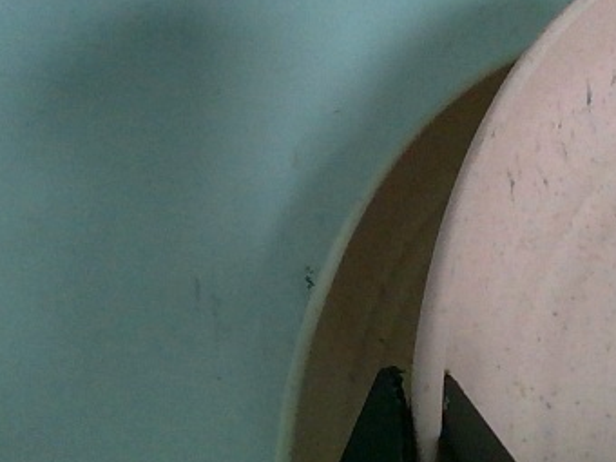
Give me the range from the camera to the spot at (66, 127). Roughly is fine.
160 millimeters or so.

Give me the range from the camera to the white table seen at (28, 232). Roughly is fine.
149 millimeters or so.

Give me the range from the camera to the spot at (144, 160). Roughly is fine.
162 millimeters or so.

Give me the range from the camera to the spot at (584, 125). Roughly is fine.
141 millimeters or so.

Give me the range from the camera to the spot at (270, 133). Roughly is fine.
172 millimeters or so.

